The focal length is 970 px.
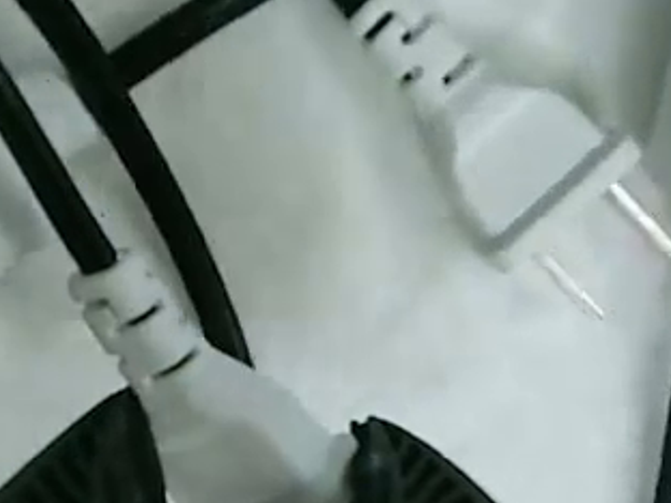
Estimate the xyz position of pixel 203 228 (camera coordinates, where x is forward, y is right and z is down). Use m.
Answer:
(0.143, -0.020, -0.003)

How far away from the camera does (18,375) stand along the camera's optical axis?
0.145 meters

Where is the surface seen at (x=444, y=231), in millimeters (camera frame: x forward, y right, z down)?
(147, 16, -3)

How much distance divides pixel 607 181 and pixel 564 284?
22mm

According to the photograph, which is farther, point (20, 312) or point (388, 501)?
point (20, 312)

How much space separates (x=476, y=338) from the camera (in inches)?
5.92

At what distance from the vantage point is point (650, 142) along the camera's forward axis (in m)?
0.143

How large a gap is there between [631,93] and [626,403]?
0.048m

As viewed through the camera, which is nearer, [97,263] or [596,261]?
[97,263]

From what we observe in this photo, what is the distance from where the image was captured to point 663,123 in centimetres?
14.0

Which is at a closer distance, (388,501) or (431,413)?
(388,501)

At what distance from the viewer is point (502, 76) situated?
5.33 inches

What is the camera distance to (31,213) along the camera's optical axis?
12.9cm

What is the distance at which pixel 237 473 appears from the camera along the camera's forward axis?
0.122 meters

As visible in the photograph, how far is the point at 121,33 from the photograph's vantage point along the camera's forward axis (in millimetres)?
137

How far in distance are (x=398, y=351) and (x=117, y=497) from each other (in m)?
0.055

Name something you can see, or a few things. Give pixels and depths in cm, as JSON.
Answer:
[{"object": "held plug", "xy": [211, 418], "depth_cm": 12.0}, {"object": "loose plug", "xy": [521, 170], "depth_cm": 13.4}]
